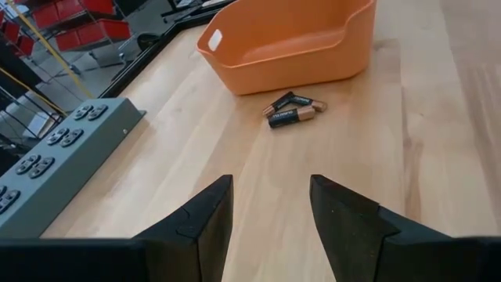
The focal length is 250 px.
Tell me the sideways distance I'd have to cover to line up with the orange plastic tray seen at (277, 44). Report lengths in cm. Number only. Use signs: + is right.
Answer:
2.7
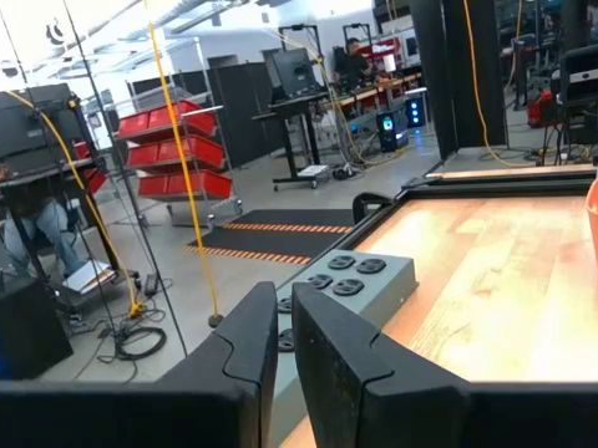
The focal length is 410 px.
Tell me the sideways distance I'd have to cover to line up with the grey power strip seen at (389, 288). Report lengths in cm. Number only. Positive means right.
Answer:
12.9
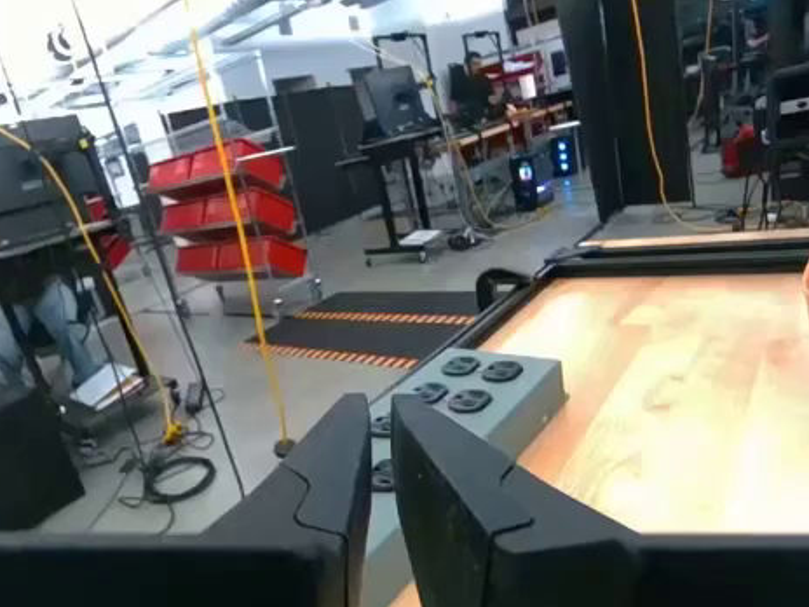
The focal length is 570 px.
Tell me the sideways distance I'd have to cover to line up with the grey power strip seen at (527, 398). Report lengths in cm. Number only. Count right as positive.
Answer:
12.9
